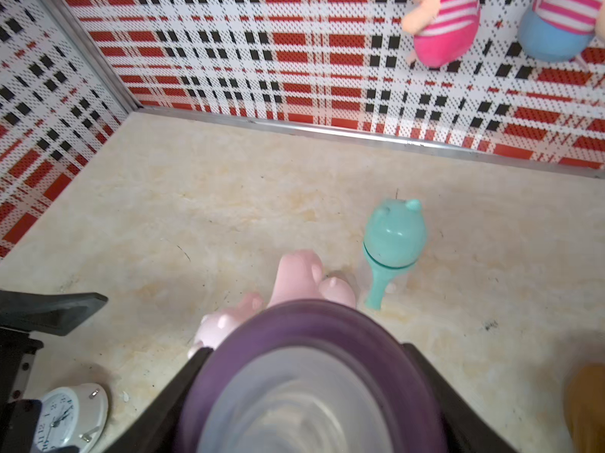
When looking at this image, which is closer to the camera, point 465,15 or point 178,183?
point 465,15

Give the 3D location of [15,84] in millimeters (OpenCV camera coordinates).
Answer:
(-615, -284, 544)

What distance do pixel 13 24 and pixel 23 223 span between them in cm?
39.5

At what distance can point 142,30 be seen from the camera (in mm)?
577

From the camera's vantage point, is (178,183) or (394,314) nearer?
(394,314)

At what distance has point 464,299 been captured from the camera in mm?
395

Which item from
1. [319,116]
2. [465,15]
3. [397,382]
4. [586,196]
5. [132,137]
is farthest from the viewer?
[132,137]

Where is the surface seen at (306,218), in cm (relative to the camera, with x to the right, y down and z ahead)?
(0.8, -1.6, 50.8)

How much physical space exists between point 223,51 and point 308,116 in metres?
0.234

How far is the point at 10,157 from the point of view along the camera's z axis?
1.839ft

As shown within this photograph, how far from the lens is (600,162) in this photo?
1.625 feet

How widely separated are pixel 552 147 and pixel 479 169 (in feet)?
0.496

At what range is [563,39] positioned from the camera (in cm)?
30.1

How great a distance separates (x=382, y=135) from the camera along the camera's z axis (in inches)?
24.37

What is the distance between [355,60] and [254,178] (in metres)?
0.304

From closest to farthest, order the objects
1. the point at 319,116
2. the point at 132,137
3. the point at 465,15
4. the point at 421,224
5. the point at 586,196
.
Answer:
1. the point at 421,224
2. the point at 465,15
3. the point at 586,196
4. the point at 319,116
5. the point at 132,137

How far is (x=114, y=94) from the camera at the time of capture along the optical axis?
73.4 cm

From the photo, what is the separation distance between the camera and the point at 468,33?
32.7cm

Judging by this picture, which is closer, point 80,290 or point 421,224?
point 421,224

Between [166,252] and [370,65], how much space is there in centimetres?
52.9

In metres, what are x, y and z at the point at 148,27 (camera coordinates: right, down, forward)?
(-0.346, -0.417, 0.568)

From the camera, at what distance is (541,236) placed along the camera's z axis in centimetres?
43.0

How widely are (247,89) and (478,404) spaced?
28.28 inches
